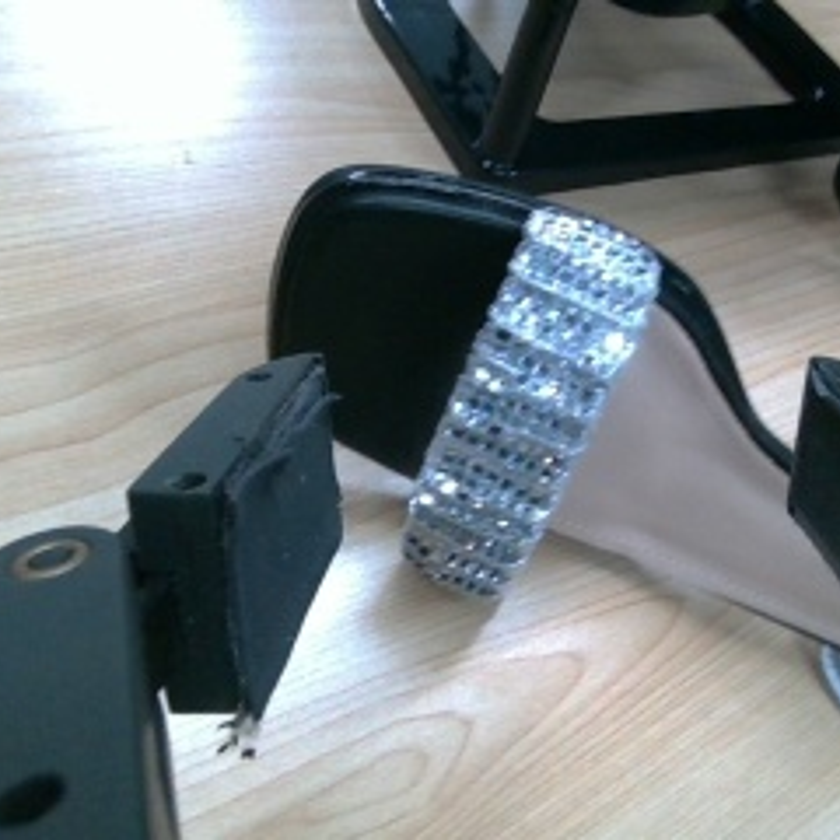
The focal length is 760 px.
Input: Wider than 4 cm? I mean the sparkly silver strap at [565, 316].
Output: no
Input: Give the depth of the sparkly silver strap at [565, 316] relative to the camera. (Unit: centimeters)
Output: 15.2
